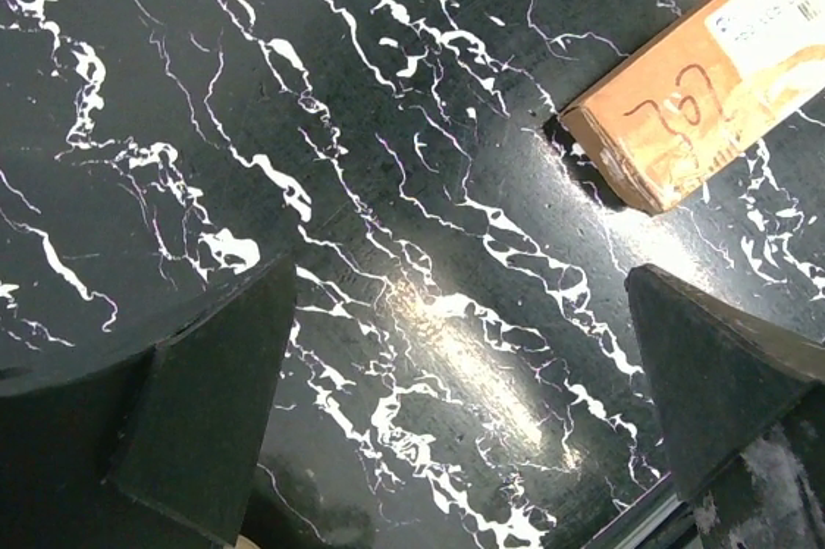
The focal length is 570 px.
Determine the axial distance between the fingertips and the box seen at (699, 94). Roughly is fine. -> Close to 15 centimetres.
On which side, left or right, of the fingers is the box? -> For the box, it's right.
